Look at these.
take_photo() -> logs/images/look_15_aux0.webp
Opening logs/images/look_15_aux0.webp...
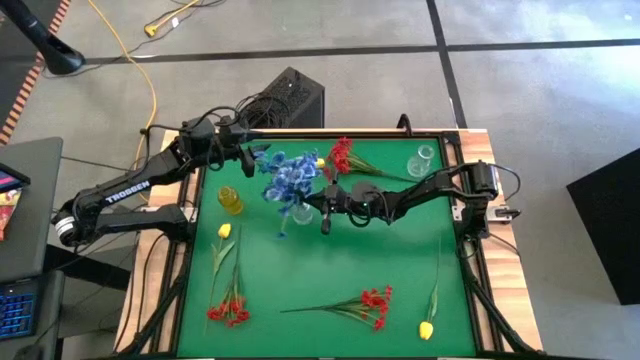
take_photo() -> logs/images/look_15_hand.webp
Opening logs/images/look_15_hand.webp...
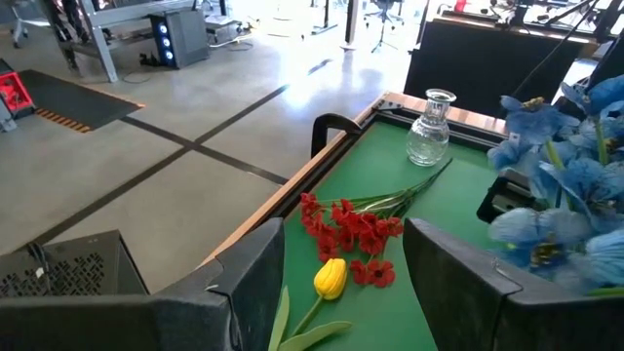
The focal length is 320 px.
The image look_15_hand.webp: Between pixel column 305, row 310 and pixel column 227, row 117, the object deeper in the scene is pixel column 227, row 117.
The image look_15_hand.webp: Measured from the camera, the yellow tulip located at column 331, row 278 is 0.37m away.
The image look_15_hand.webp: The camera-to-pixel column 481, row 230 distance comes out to 0.48m.
